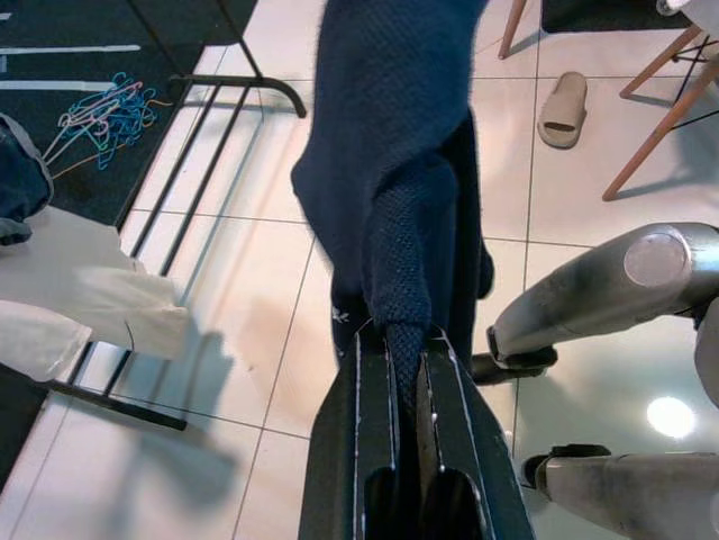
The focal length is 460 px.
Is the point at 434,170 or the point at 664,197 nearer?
the point at 434,170

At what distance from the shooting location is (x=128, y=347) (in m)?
0.848

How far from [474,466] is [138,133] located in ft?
5.667

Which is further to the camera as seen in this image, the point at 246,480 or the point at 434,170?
the point at 246,480

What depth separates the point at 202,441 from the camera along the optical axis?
108.8cm

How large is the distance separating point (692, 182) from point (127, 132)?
170.5cm

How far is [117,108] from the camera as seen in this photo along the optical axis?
1590 mm

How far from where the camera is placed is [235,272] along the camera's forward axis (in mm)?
1275

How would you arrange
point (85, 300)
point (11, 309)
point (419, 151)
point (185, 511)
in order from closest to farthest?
point (419, 151) → point (11, 309) → point (85, 300) → point (185, 511)

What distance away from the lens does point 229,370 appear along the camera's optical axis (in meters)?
1.152

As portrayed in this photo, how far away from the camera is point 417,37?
86 mm

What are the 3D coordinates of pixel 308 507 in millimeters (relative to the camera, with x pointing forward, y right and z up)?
(64, -7, -34)

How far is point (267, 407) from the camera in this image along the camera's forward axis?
1096 millimetres

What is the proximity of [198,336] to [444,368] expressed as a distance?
4.018 feet

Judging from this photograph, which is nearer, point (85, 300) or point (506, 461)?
point (506, 461)

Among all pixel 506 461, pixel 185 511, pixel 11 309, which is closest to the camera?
pixel 506 461

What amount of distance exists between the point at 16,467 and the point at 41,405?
0.151 m

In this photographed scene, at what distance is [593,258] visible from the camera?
1.581 ft

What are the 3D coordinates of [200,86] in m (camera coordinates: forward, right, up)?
(1.617, -0.575, 0.662)

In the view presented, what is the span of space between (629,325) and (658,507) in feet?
0.584

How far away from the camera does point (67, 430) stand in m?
1.157

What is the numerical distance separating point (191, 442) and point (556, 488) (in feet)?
2.718

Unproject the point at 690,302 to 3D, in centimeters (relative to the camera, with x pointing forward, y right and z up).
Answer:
(41.7, 30.9, -3.0)
